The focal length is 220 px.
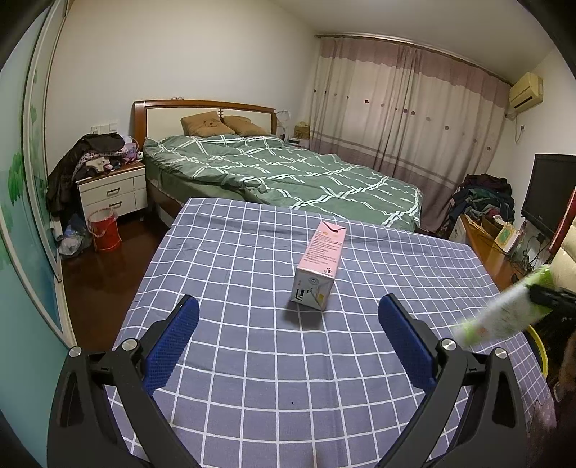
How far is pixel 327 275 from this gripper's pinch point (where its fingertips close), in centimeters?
9.0

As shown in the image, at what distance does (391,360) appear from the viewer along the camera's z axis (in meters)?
0.18

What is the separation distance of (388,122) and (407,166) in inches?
25.80

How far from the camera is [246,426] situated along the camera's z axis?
4.56 inches

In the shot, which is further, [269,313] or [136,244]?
[136,244]

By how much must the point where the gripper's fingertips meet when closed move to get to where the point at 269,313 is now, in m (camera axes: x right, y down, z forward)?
(-0.017, 0.043, 0.090)

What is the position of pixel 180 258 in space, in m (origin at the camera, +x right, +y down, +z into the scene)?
(-0.138, 0.027, 0.267)

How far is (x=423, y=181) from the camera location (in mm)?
2442

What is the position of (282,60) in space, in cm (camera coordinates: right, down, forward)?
(-5.0, -246.6, 235.1)

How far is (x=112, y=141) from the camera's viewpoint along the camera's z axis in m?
1.18

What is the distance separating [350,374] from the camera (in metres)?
0.17

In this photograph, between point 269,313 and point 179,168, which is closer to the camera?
point 269,313

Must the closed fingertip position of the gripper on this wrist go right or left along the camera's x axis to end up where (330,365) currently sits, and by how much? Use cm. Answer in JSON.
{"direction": "right", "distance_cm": 4.1}

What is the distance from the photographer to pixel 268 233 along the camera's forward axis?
1.137 feet

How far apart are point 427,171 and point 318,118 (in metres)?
1.78

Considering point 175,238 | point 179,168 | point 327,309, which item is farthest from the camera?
point 179,168

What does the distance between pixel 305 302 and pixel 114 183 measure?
170.7cm

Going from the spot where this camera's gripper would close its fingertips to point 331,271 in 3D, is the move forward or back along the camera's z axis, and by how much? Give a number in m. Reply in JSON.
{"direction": "forward", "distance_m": 0.087}

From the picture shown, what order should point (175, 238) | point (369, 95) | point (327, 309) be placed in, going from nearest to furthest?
point (327, 309)
point (175, 238)
point (369, 95)

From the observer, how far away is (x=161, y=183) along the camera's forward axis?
1353mm

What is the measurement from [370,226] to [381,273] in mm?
111

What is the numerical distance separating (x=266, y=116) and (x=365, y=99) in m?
1.42

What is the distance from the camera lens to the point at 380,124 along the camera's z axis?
2552 millimetres

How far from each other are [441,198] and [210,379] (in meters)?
3.10

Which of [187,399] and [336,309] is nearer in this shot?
[187,399]

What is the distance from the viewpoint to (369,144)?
273.9 centimetres

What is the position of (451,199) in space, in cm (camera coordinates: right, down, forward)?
(207.0, -47.5, 216.6)
